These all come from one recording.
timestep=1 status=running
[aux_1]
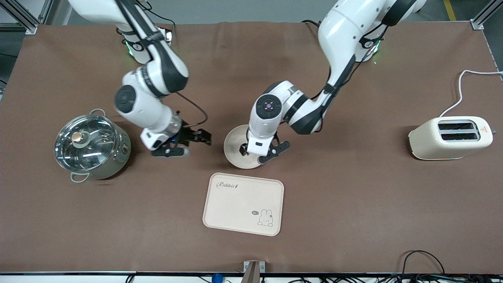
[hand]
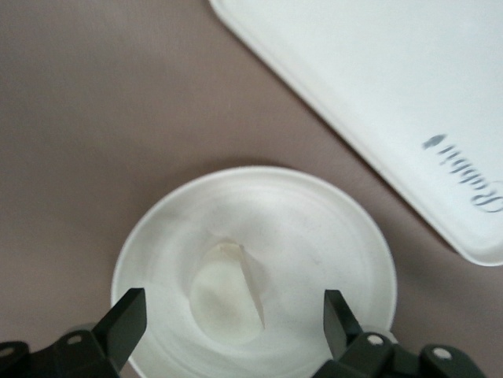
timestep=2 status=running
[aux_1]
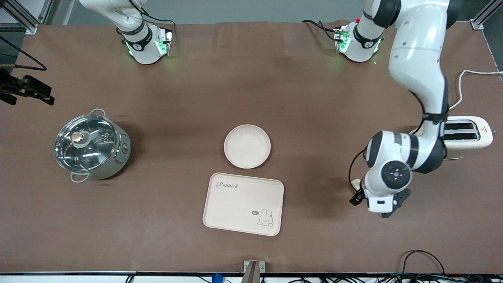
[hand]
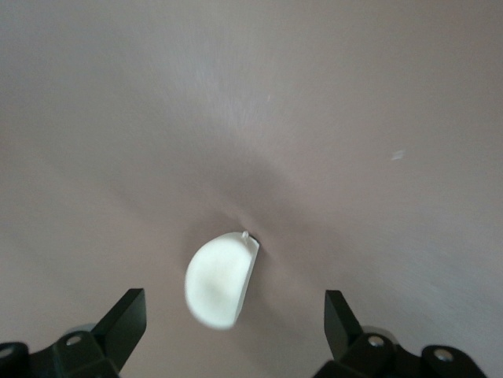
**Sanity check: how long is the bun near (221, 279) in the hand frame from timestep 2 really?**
6.6 centimeters

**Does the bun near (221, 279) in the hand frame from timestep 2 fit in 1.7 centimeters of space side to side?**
No

